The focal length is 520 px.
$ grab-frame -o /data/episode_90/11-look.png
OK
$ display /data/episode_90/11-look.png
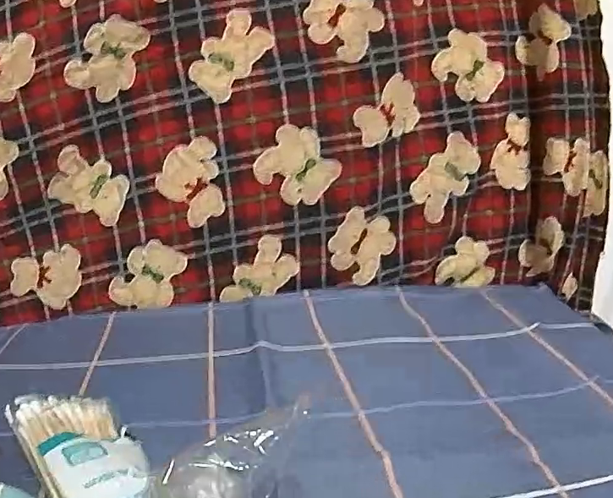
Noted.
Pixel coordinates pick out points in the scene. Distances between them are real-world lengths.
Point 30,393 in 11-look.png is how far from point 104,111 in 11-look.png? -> 244 mm
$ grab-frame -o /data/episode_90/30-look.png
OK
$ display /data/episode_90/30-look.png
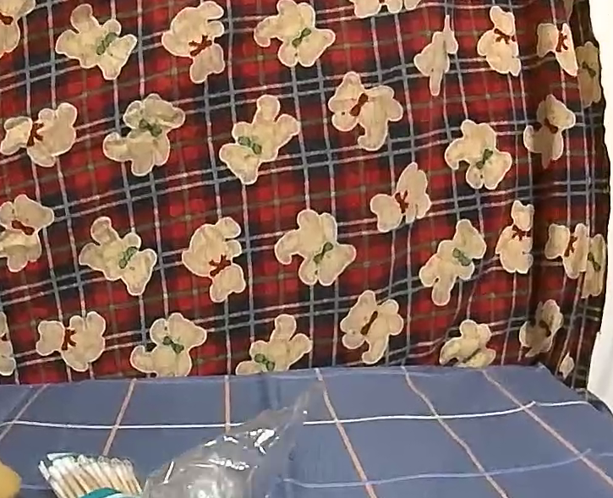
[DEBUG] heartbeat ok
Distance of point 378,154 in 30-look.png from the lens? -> 485 mm
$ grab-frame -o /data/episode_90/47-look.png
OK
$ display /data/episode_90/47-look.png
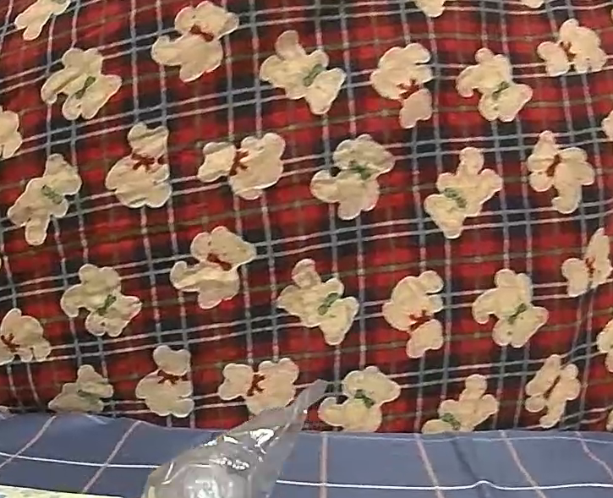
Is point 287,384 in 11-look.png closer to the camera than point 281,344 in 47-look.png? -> Yes
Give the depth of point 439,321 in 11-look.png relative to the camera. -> 428 mm
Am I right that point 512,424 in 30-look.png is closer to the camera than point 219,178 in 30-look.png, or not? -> Yes
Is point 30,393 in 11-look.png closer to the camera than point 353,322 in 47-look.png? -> Yes
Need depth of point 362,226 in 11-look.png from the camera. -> 486 mm
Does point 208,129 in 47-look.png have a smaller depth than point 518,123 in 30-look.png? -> Yes
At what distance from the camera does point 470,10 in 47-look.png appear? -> 453 mm
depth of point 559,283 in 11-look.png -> 510 mm
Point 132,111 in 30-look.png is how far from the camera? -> 438 mm
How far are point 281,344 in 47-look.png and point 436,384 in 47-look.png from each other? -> 152 mm
